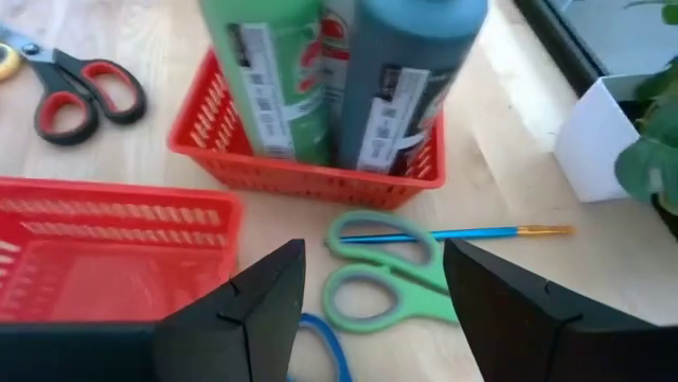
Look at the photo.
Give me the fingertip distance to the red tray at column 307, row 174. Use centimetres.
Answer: 9.0
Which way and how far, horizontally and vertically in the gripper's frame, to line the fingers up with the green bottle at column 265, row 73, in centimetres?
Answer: left by 4.3, then up by 5.2
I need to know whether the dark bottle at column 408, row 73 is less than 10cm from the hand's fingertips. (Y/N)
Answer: Y
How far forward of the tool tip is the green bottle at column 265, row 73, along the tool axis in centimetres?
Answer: 6.1
